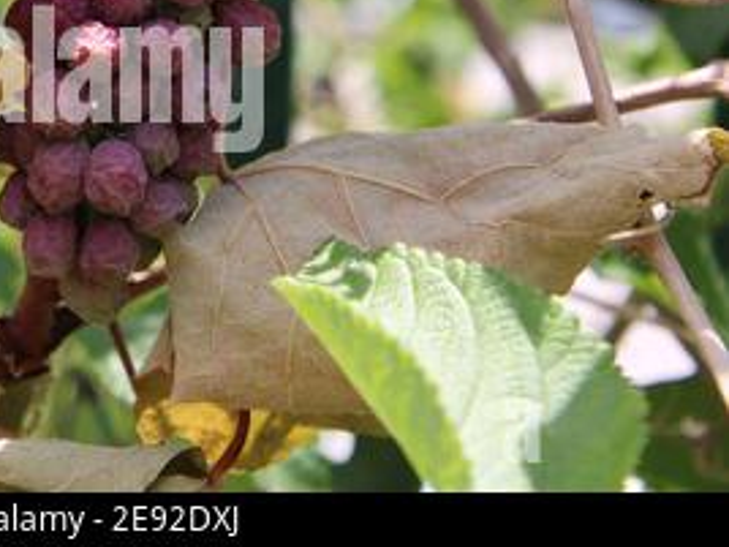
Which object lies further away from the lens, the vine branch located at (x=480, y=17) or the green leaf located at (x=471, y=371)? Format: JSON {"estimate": "vine branch"}
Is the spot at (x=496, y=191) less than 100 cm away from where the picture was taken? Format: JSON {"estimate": true}
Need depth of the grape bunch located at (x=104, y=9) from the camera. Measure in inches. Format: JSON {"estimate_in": 28.6}
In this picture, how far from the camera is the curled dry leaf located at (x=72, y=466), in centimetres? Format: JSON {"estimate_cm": 74.4}
